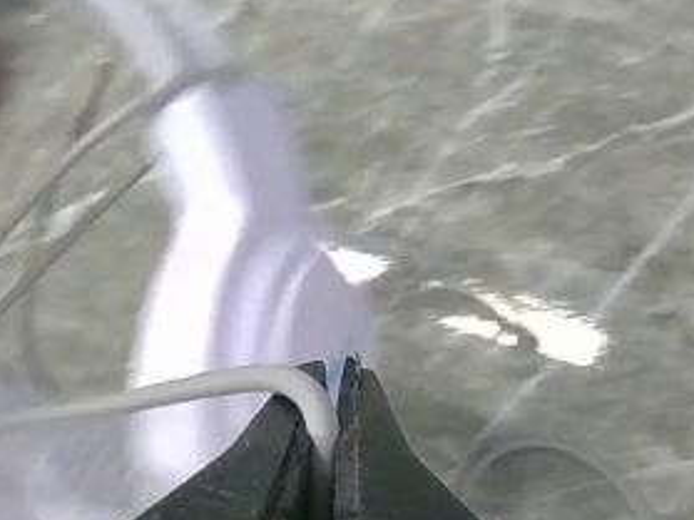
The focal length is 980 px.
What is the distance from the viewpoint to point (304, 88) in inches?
19.99

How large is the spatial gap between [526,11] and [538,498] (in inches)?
9.03

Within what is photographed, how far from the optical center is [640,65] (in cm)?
44.4

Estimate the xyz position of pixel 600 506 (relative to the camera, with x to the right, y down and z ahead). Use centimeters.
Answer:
(10.6, 10.3, 40.6)

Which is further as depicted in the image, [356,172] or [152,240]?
[152,240]

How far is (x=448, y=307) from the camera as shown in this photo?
451 mm

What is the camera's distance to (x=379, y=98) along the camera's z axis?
1.608 ft

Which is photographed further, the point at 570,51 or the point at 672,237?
the point at 570,51

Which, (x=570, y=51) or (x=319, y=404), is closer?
(x=319, y=404)

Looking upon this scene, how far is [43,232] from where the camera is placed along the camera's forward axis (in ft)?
1.801

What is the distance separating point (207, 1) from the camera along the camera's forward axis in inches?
21.38

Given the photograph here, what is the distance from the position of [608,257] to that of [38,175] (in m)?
0.322

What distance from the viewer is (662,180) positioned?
16.87 inches

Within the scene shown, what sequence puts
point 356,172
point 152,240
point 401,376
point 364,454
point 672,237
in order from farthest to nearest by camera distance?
point 152,240 → point 356,172 → point 401,376 → point 672,237 → point 364,454

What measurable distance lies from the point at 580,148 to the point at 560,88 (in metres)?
0.032

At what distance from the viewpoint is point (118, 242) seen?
529 mm

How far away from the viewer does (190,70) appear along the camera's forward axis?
0.798 feet

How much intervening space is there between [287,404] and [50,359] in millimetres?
431

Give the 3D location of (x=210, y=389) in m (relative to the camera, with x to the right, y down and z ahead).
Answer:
(-0.031, 0.029, 0.223)

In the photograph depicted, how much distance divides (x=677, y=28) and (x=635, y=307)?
0.428 ft

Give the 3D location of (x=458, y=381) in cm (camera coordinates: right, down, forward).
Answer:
(5.1, 5.5, 44.1)

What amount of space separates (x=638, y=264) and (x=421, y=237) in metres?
0.101

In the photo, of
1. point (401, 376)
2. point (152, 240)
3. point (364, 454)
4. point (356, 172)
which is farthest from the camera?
point (152, 240)
